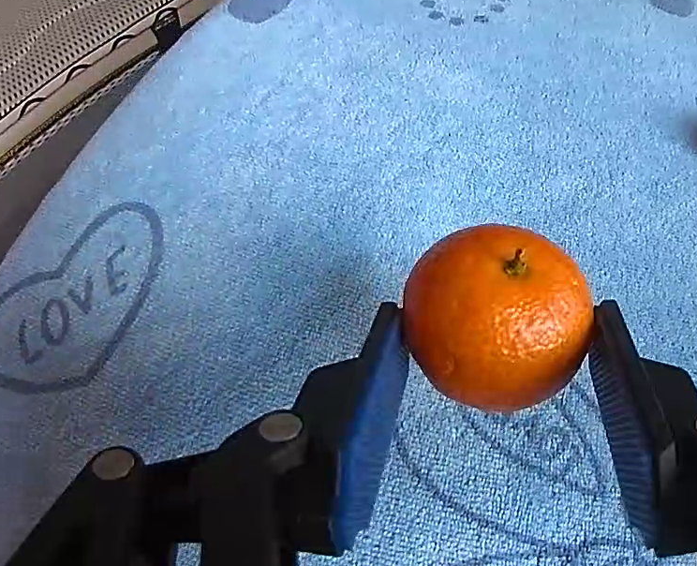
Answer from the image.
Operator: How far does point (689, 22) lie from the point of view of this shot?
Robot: about 26 cm
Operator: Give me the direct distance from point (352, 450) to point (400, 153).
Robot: about 15 cm
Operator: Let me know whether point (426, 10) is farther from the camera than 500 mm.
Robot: no
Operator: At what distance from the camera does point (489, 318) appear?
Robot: about 10 cm
